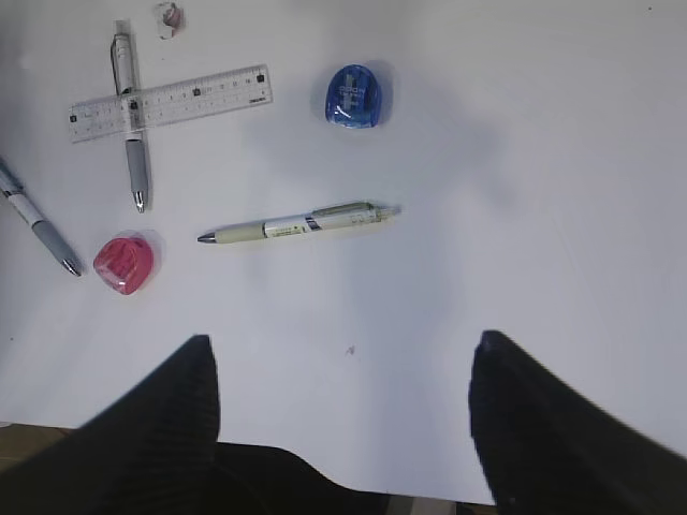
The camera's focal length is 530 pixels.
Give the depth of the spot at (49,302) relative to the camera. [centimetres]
43.1 cm
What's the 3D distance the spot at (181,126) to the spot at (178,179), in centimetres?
4.1 cm
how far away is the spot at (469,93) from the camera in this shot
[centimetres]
35.4 cm
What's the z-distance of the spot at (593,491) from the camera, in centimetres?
6.6 cm
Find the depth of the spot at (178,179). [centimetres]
40.5 cm
